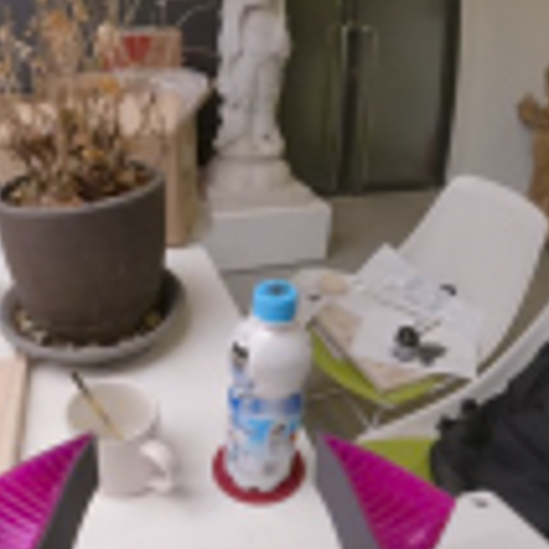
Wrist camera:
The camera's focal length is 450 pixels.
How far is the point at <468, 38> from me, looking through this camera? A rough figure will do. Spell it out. Ten feet.
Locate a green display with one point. Not in this picture.
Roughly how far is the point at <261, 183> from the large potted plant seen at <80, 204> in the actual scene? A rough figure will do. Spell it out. Six feet.
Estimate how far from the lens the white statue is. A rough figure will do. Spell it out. Seven feet.
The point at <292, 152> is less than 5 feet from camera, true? No.
